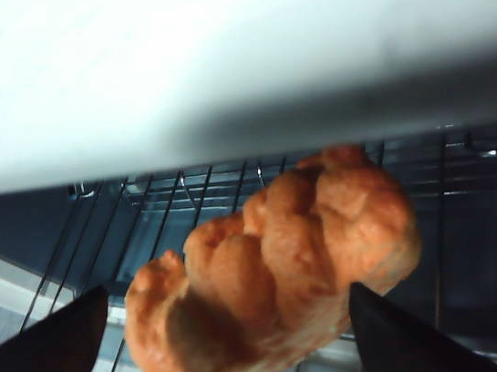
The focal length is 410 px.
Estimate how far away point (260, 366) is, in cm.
13.4
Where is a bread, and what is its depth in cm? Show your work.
Pixel: (275, 273)
Endpoints: (136, 364), (404, 196)
Span in pixels = √((404 - 136)² + (364 - 196)²) = 316 px
True span ≈ 10.0 cm
Depth = focal length · true span / span in pixels = 410 · 10.0 / 316 = 13.0 cm
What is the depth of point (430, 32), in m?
0.039
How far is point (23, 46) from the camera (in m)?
0.085
